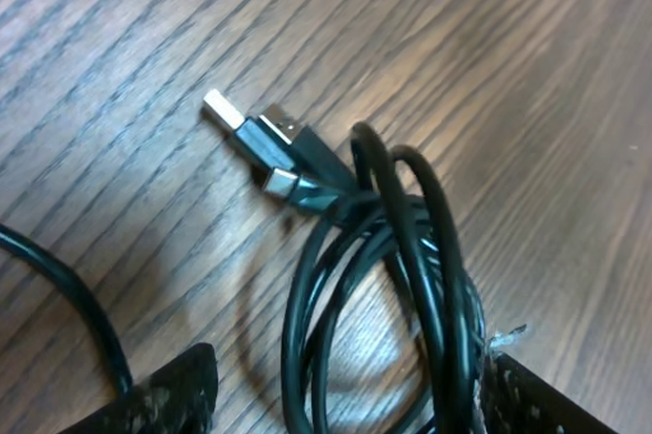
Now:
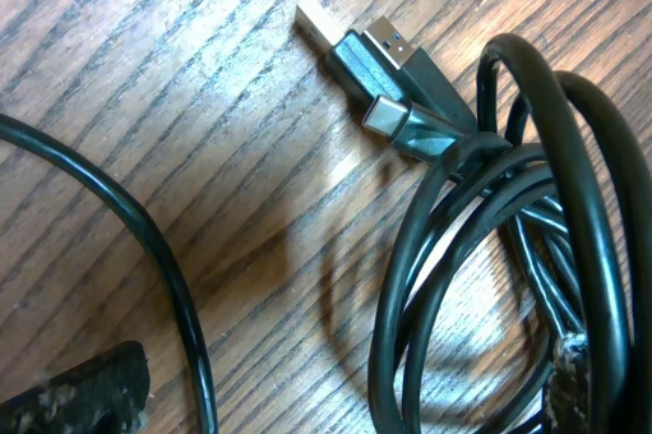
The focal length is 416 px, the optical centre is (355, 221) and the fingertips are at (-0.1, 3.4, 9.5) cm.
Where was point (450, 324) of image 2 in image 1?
[354, 349]
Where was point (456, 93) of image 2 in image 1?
[338, 159]
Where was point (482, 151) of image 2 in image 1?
[360, 204]
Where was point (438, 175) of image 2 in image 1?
[322, 226]
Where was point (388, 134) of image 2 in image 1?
[284, 196]
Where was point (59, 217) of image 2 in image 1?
out of view
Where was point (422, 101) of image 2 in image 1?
[310, 168]
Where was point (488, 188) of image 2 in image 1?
[368, 231]
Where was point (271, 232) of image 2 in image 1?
[190, 285]
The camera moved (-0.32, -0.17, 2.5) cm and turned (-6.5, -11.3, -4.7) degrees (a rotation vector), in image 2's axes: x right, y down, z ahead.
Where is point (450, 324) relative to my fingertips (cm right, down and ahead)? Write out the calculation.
In image 1: (354, 349)
Lens distortion: small
With the camera's turn undone = (354, 349) rotated by (6.5, 11.3, 4.7) degrees = (427, 303)
Parallax in x = 427 - 450 = -23 px
Pixels from centre = 427 - 355 = 72 px
Depth = (focal length × move right - pixels from centre × move ahead) / parallax = (416 × (-0.32) - 72 × 2.5) / (-23) = (-133.12 - 180) / (-23) = -313.12 / (-23) = 13.6 cm
Right of the camera = (x - centre x) × depth / focal length = (450 - 355) × 13.6 / 416 = 3.1 cm
Down from the camera = (y - centre y) × depth / focal length = (324 - 221) × 13.6 / 416 = 3.4 cm
From the fingertips = (right, down, depth) - fingertips = (3.1, 3.4, 13.6) - (-0.1, 3.4, 9.5) = (3.2, 0.0, 4.1) cm
Between the fingers? no
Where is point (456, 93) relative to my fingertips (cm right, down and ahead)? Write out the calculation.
In image 1: (338, 159)
Lens distortion: small
With the camera's turn undone = (338, 159) rotated by (6.5, 11.3, 4.7) degrees = (429, 111)
Parallax in x = 429 - 456 = -27 px
Pixels from centre = 429 - 355 = 74 px
Depth = (focal length × move right - pixels from centre × move ahead) / parallax = (416 × (-0.32) - 74 × 2.5) / (-27) = (-133.12 - 185) / (-27) = -318.12 / (-27) = 11.8 cm
Right of the camera = (x - centre x) × depth / focal length = (456 - 355) × 11.8 / 416 = 2.9 cm
Down from the camera = (y - centre y) × depth / focal length = (93 - 221) × 11.8 / 416 = -3.6 cm
From the fingertips = (right, down, depth) - fingertips = (2.9, -3.6, 11.8) - (-0.1, 3.4, 9.5) = (3.0, -7.0, 2.3) cm
Between the fingers? no
